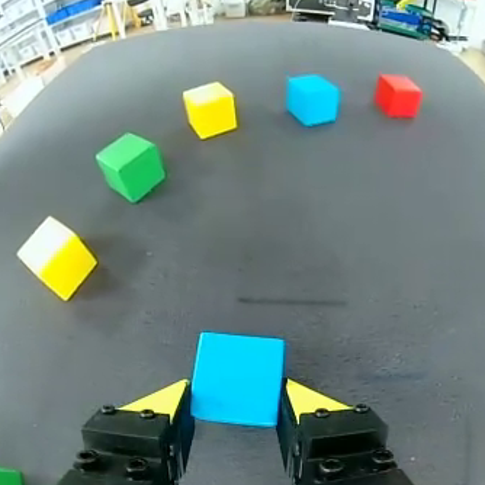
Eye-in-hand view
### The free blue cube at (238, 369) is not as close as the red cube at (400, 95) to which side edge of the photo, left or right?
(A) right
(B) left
(A) right

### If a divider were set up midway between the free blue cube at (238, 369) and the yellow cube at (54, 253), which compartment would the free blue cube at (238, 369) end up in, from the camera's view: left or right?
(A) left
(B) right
(B) right

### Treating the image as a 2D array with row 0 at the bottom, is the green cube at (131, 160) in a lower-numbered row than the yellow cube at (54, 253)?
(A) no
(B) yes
(A) no

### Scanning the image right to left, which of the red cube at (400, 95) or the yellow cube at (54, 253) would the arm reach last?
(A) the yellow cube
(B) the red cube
(A) the yellow cube

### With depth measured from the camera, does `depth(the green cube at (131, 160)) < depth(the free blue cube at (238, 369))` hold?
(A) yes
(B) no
(B) no

